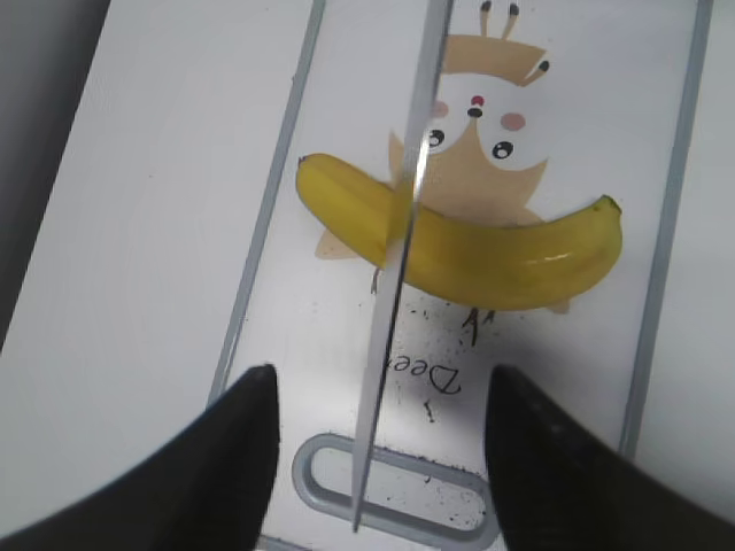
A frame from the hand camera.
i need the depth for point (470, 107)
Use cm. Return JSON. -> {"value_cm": 31}
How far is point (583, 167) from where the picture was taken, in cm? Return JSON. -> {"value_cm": 30}
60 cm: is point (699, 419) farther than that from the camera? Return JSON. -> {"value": false}
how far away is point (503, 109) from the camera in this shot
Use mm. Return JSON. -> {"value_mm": 304}
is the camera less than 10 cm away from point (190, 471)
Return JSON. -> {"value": true}
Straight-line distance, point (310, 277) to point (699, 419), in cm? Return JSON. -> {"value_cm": 21}
